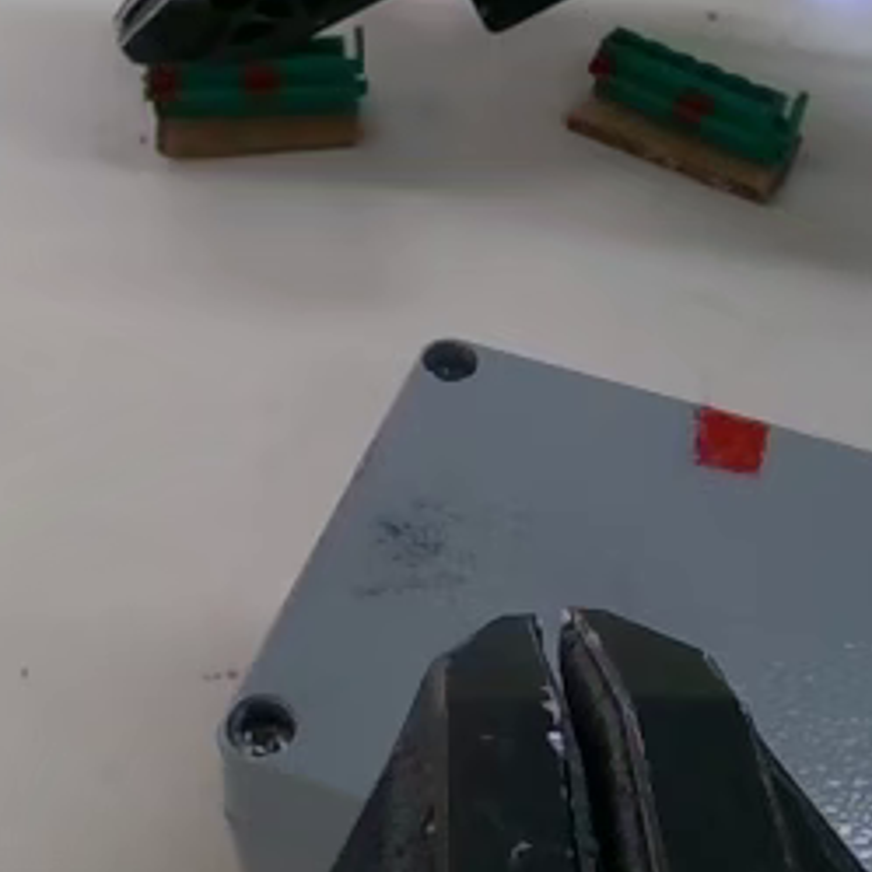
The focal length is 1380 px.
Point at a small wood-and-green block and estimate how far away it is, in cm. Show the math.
Location: (674, 110)
Endpoints: (593, 80), (794, 153)
Span in pixels = sqrt((794 - 593)**2 + (153 - 80)**2) = 214 px
Actual span ~ 4.7 cm
Distance = focal length * actual span / span in pixels = 1380 * 4.7 / 214 = 30.3 cm
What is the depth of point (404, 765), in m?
0.075
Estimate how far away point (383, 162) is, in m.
0.303
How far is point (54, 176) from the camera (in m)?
0.301
